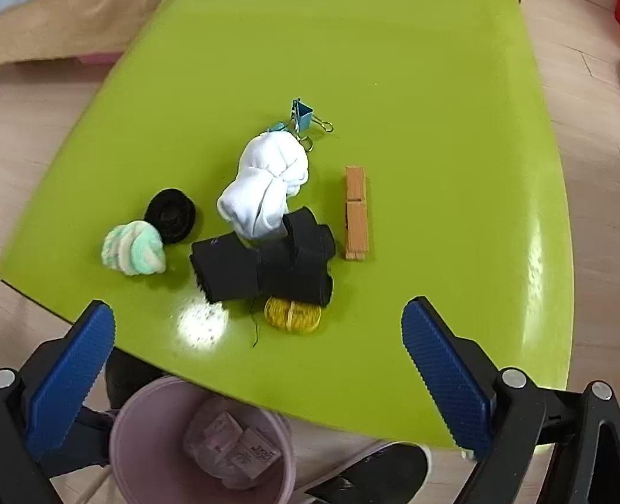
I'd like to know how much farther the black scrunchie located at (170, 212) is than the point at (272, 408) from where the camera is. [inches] 1.3 in
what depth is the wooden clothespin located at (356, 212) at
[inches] 8.5 in
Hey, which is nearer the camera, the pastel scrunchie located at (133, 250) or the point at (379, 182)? the pastel scrunchie located at (133, 250)
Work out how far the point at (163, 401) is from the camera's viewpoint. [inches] 15.7 in
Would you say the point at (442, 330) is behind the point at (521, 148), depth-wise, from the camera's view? no
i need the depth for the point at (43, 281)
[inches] 8.7 in
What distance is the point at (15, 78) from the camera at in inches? 37.9 in
